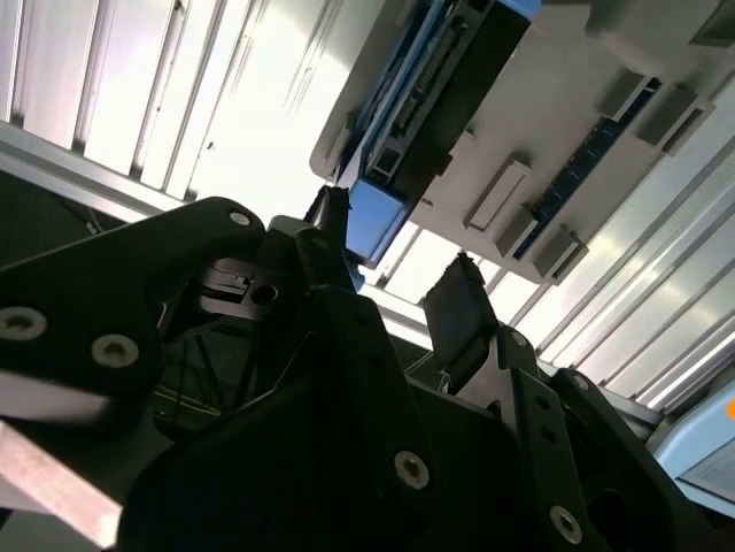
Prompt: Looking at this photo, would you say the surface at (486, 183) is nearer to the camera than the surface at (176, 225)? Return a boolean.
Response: false

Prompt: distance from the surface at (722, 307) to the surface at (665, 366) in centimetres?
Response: 7.1 cm

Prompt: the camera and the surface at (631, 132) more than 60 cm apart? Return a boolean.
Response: false

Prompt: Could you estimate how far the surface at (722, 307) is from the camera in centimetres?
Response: 37.9 cm

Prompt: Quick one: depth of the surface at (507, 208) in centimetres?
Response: 32.2 cm

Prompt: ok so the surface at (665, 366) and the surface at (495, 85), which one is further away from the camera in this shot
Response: the surface at (665, 366)

